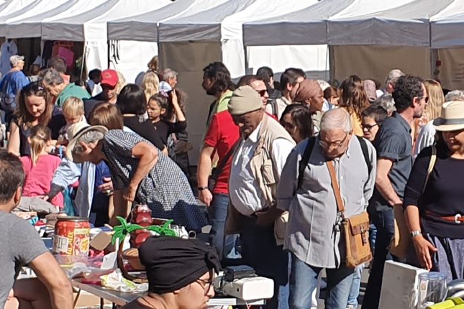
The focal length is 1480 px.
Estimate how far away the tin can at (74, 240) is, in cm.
628.5
